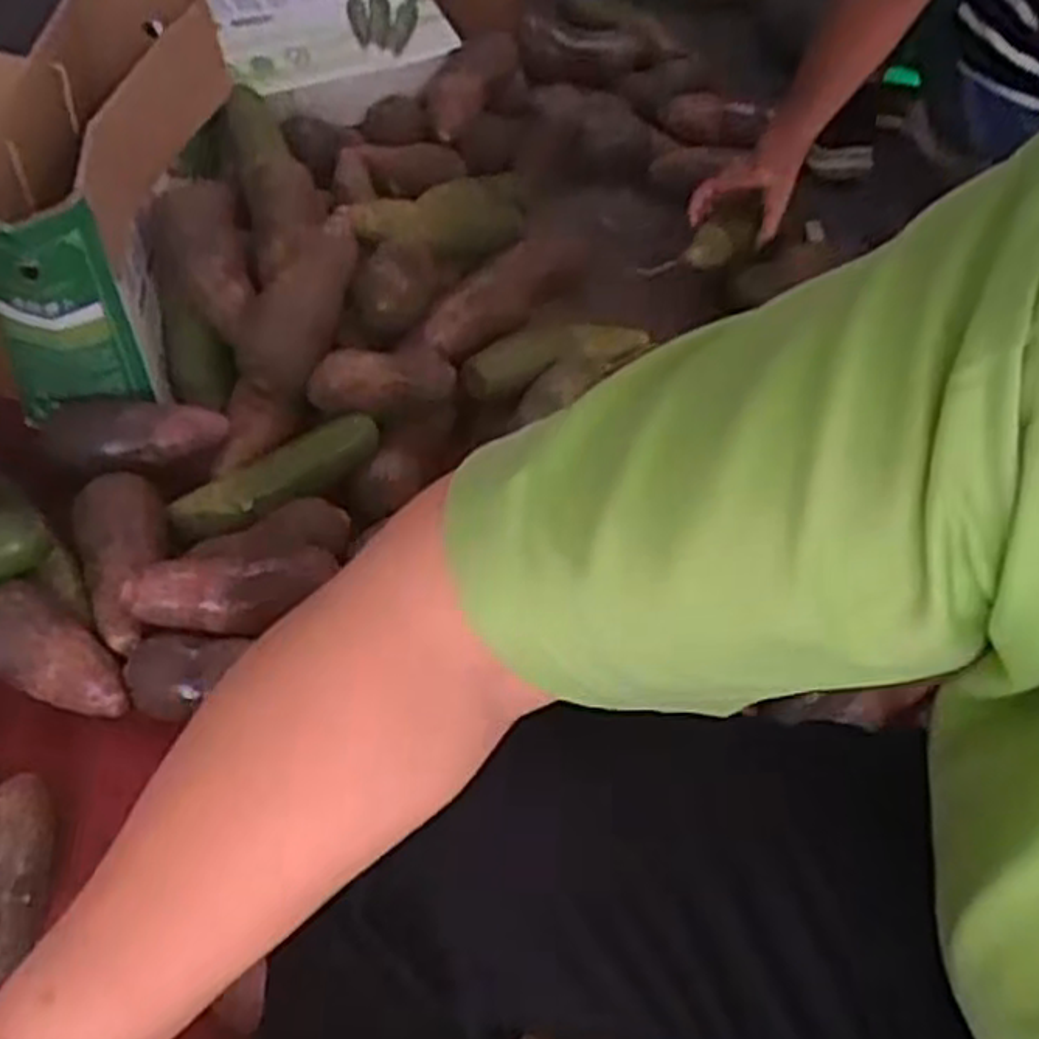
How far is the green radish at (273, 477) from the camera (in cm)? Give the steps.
Edge pixels: (178, 532), (379, 428)
Actual span ≈ 20.3 cm
Apparent span = sqrt((379 - 178)^2 + (532 - 428)^2) = 226 px
Focal length ≈ 1040 px
Depth = focal length * actual span / apparent span = 1040 * 20.3 / 226 = 93.4 cm
